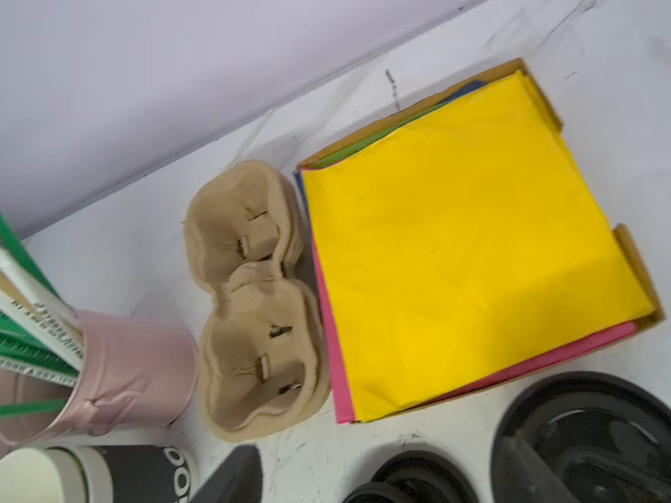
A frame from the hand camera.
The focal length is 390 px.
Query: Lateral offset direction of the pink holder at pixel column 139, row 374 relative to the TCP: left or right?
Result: Left
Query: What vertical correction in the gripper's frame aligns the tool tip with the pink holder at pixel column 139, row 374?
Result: Down 5.6 inches
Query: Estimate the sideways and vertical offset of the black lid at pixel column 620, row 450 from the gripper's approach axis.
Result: Right 4.0 inches and down 2.1 inches
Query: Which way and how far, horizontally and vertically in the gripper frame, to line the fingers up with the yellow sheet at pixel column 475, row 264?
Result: Right 2.7 inches and down 1.8 inches
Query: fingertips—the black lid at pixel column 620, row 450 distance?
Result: Approx. 4.8 inches
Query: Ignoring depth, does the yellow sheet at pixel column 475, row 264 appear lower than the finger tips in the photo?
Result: No
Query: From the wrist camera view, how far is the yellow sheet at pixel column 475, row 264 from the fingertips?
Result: Approx. 7.7 inches
